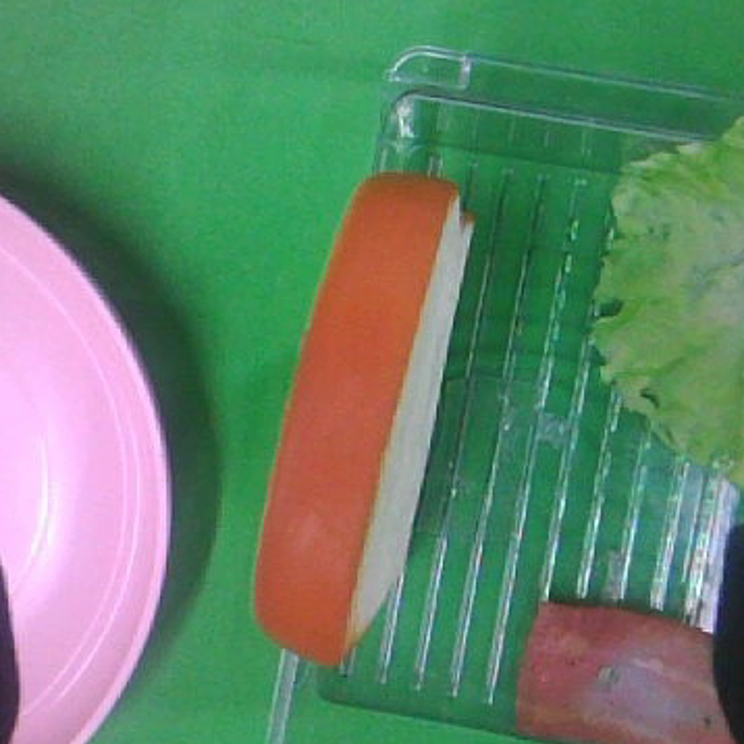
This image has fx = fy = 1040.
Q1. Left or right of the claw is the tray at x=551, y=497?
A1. right

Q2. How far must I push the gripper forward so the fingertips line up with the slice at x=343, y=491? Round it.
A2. 0.07 metres

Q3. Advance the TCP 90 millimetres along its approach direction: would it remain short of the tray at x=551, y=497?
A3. yes

